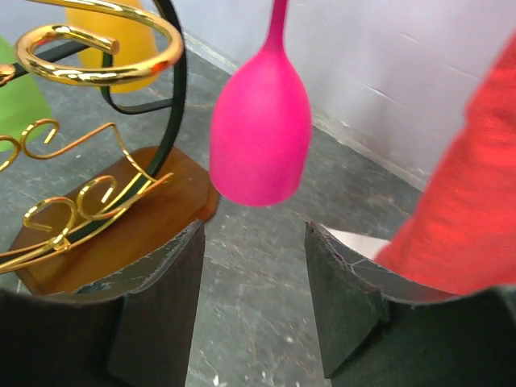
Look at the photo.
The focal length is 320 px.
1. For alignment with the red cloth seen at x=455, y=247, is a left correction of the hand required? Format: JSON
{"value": false}
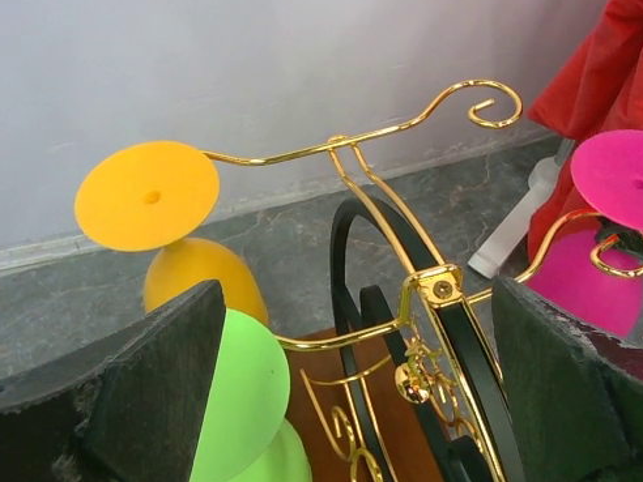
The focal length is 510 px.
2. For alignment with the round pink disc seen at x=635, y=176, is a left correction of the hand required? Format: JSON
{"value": false}
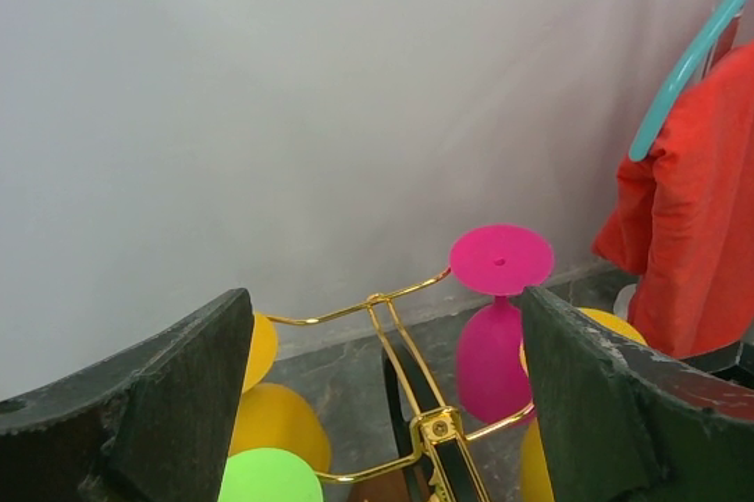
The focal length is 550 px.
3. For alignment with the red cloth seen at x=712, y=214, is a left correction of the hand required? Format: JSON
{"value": false}
